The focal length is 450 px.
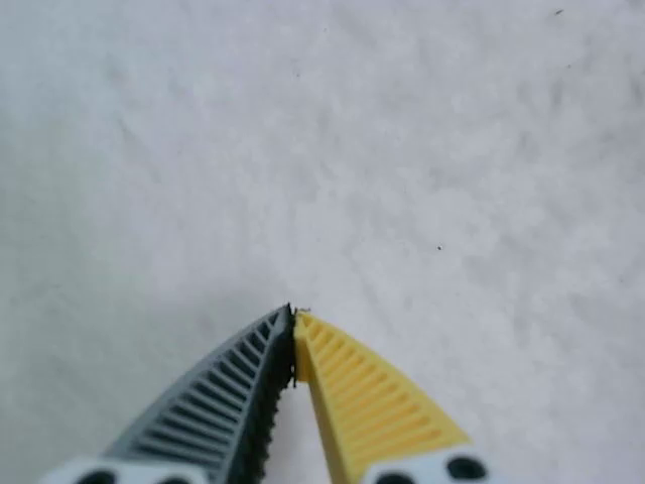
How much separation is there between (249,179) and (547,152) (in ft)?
0.331

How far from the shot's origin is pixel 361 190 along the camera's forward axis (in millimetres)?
153

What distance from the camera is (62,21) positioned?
6.73 inches

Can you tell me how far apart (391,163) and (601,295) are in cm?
7.8

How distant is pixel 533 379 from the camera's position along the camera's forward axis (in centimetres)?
13.9

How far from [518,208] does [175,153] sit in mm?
117

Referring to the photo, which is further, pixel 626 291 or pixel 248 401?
pixel 626 291

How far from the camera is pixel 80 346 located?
145mm

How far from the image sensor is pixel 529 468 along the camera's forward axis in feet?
0.438

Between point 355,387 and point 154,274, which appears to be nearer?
point 355,387

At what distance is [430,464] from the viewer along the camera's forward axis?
7.7 centimetres

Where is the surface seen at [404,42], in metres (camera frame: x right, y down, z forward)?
(0.029, -0.072, 0.163)

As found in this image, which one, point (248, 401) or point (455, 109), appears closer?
point (248, 401)

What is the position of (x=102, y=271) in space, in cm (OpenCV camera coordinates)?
(-7.3, 0.9, 15.0)

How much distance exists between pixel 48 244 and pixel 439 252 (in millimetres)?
130

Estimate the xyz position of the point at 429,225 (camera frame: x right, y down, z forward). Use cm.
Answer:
(3.5, -0.6, 15.0)

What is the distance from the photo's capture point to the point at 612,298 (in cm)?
14.3

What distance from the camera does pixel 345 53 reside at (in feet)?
0.536

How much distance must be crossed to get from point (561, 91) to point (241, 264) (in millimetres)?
124

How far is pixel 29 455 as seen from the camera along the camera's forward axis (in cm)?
13.9

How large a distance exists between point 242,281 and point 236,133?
0.052 metres
